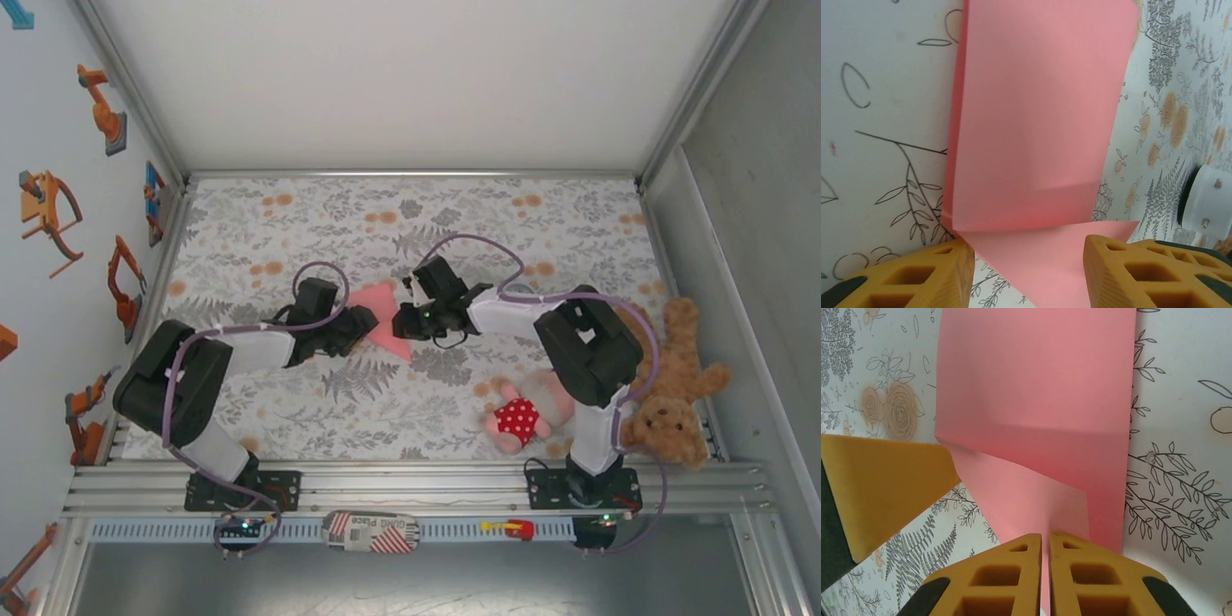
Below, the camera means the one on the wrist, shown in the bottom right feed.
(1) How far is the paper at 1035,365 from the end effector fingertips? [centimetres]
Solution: 6.9 centimetres
